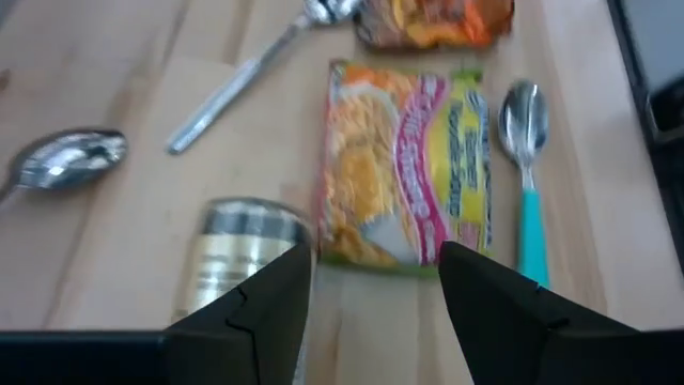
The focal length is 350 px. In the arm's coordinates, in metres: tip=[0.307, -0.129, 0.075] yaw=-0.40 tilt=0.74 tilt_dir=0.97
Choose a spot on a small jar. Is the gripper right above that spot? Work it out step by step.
Small jar: pixel (241, 257)
Where the gripper would land: (334, 288)
Error right in the picture ≈ -0.045 m
Error up in the picture ≈ 0.005 m
Picture right, in the arm's axes = (cos(yaw), sin(yaw)) = (cos(-0.40), sin(-0.40)) = (0.921, -0.389)
Picture up, in the arm's axes = (-sin(yaw), cos(yaw)) = (0.389, 0.921)
Move = error right · picture right + error up · picture up = -0.045 · (0.921, -0.389) + 0.005 · (0.389, 0.921) = (-0.040, 0.022) m
Target = tip + move = (0.307, -0.129) + (-0.040, 0.022) = (0.267, -0.107) m
Distance to move = √((-0.040)² + 0.022²) = 0.046 m
Lined up (within 0.02 m)? 0.046 ≥ 0.02, so no
